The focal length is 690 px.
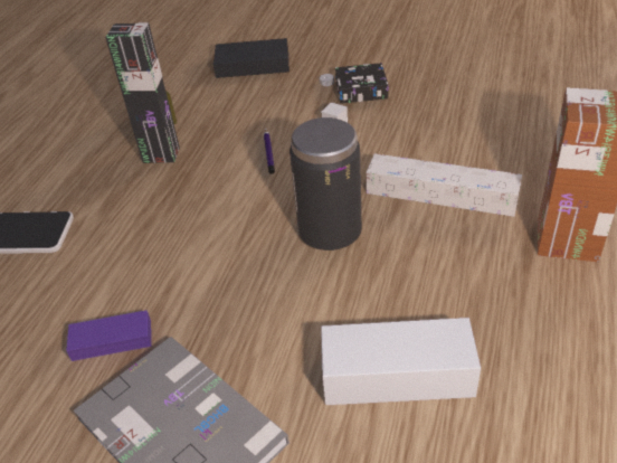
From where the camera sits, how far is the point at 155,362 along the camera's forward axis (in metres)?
0.750

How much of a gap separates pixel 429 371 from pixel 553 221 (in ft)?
0.857

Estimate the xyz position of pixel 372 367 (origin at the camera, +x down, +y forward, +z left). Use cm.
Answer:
(13.5, 68.4, -6.4)

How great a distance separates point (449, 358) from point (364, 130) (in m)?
0.485

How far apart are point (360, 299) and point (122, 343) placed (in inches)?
11.00

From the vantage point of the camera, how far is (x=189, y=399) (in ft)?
2.337

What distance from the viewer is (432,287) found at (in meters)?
0.824

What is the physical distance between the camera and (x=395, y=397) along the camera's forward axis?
707 mm

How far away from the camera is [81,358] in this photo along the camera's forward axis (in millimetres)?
781

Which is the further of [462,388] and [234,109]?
[234,109]

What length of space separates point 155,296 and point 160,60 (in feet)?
1.953

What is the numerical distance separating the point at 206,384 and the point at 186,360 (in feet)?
0.134

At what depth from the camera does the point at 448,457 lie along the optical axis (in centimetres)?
66.2

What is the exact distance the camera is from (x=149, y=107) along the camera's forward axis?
981 mm

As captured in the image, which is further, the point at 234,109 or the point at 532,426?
the point at 234,109

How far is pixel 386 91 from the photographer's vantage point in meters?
1.123

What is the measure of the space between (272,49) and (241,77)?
7.4 cm

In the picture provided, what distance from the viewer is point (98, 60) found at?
1299 millimetres

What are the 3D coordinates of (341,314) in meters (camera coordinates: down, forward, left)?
(0.097, 0.804, -0.039)

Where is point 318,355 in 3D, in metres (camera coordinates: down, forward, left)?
(0.137, 0.764, -0.011)
